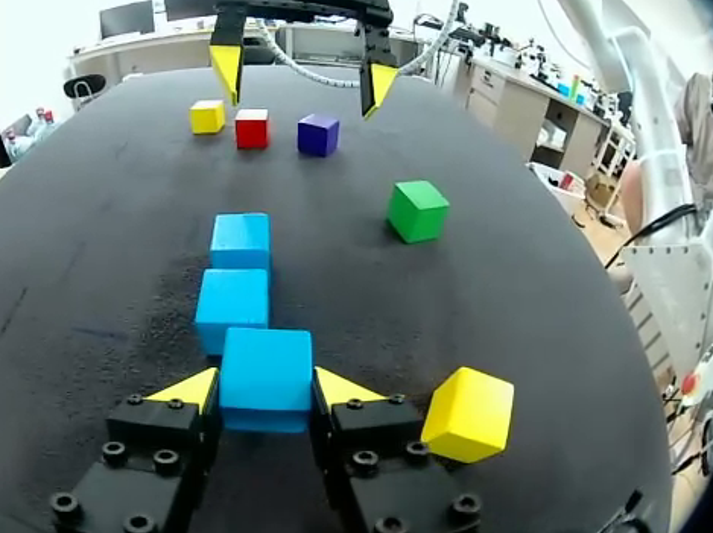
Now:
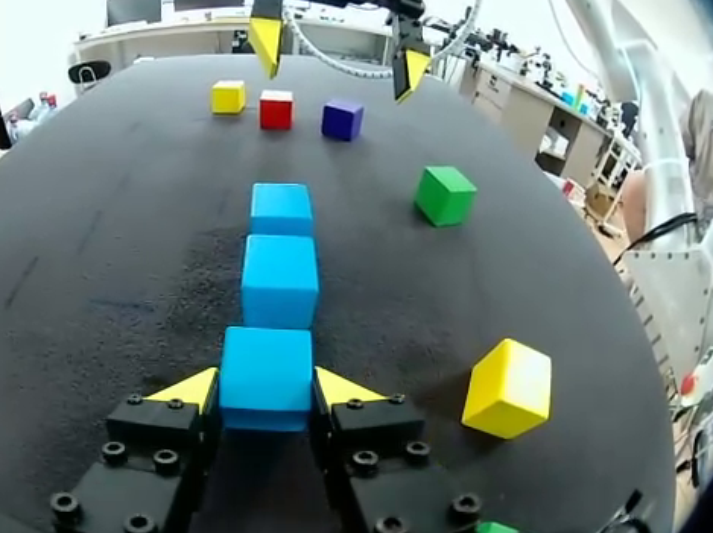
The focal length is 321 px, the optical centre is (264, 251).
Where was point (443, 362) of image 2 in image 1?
[404, 385]
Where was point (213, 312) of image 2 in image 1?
[179, 340]
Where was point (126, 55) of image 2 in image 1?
[122, 67]
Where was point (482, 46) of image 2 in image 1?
[475, 41]
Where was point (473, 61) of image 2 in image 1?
[466, 57]
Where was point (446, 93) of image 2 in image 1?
[433, 96]
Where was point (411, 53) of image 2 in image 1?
[377, 67]
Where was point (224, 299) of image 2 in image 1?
[190, 328]
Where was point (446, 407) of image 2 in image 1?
hidden
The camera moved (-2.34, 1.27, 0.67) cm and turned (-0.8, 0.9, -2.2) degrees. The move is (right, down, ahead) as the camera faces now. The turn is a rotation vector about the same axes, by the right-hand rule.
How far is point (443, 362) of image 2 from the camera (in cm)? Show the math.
Match in image 1: (404, 385)
Lens distortion: too large to triangulate
Depth: about 12.8 cm
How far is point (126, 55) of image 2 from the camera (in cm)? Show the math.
Match in image 1: (122, 67)
Lens distortion: too large to triangulate
Depth: about 259.7 cm
